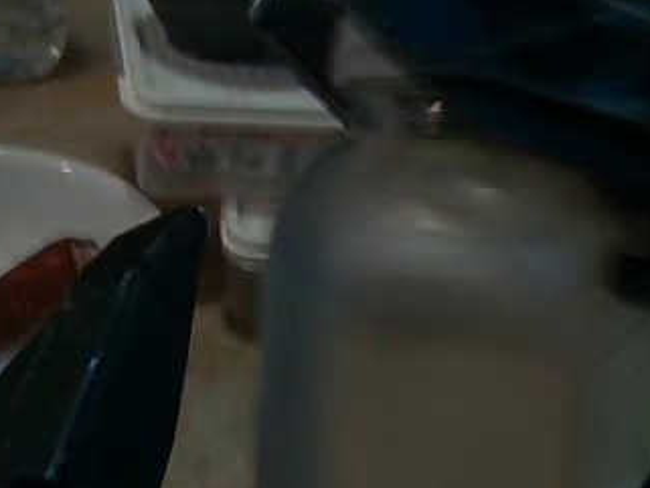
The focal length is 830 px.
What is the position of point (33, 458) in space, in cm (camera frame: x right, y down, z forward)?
(-2.3, 1.7, 6.9)

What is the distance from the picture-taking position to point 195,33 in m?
0.36

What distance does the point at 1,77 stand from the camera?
0.49 metres

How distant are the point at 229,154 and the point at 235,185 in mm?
13

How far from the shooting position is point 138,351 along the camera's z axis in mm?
83

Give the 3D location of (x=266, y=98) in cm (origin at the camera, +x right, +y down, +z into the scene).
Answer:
(-2.4, -6.2, 34.4)

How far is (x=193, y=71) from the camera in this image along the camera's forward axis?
1.163 feet

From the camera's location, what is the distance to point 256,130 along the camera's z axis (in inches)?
13.24

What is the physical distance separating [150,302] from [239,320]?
10.84 inches

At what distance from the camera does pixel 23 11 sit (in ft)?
1.54

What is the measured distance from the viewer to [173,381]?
0.09 m

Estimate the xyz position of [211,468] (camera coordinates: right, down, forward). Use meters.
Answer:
(-0.038, 0.076, 0.296)

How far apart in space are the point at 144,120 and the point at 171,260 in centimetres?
24.3

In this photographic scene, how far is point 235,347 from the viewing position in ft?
1.16

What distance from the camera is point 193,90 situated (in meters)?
0.34
